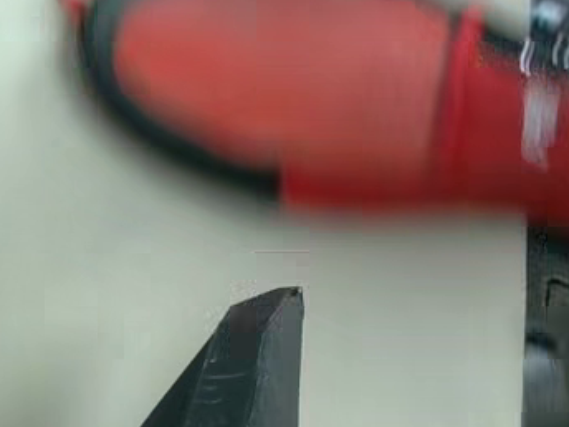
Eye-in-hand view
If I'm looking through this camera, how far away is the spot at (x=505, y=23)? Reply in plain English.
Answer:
The range from the camera to the spot at (x=505, y=23) is 32.5 centimetres.
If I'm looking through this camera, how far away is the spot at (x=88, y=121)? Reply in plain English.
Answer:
The range from the camera to the spot at (x=88, y=121) is 24.9 centimetres.
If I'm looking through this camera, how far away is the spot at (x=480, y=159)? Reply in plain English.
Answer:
The range from the camera to the spot at (x=480, y=159) is 22.3 centimetres.
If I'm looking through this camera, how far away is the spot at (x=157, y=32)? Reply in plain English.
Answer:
The range from the camera to the spot at (x=157, y=32) is 26.2 centimetres.
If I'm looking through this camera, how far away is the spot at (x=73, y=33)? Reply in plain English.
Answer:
The range from the camera to the spot at (x=73, y=33) is 27.8 centimetres.
